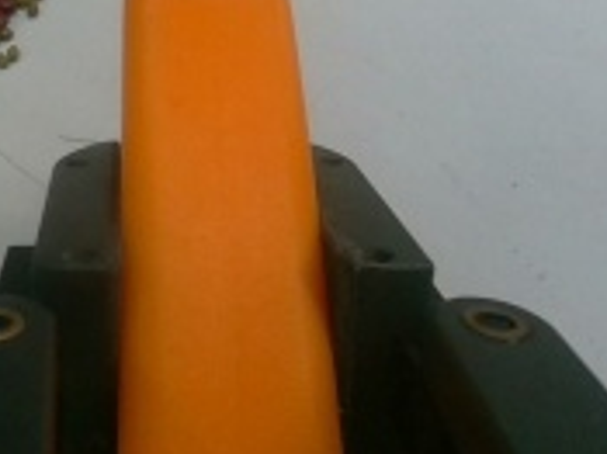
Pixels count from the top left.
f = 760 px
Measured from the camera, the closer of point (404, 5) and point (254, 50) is point (254, 50).
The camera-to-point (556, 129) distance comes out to 26 centimeters.
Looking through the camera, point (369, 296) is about 8 centimeters away.
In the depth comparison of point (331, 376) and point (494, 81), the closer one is point (331, 376).
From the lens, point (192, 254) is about 8 centimeters away.
